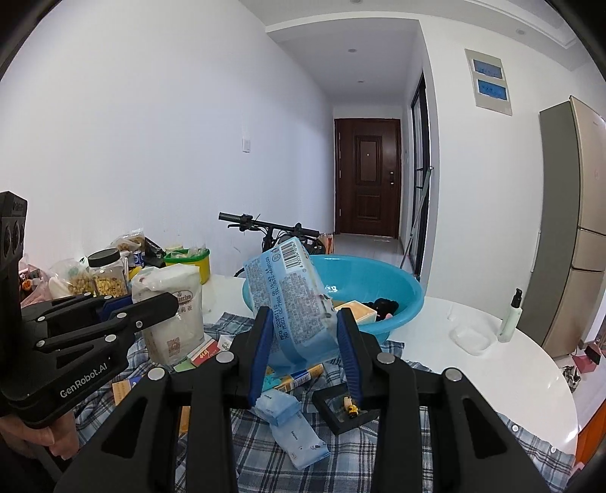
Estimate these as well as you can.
Input: In this photo, does the spot at [307, 139] lie less than 4.8 metres from the point the shot was taken from?
Output: yes
Input: What is the depth value of the spot at [373, 256]?
Output: 3.16 metres
Input: how far away is the spot at [468, 321] from the camera in this shot
Output: 0.43 metres
Input: Under 6.1 metres from the camera, the spot at [418, 262]?
Output: yes
Input: How far is the spot at [373, 256] located from the spot at [468, 321]?
Output: 2.80 metres
